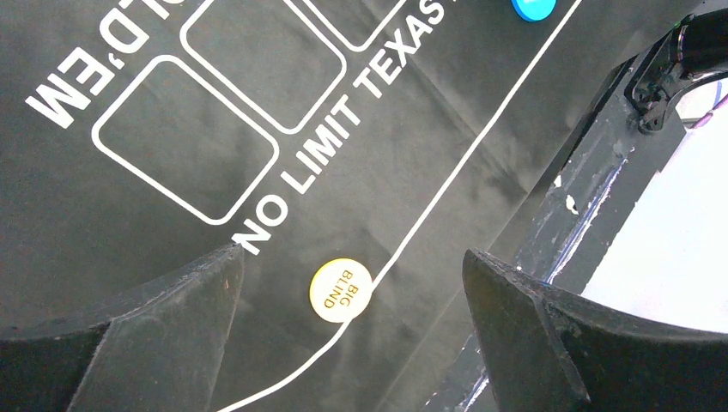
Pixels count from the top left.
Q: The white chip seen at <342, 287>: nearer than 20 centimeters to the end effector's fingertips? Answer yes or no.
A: Yes.
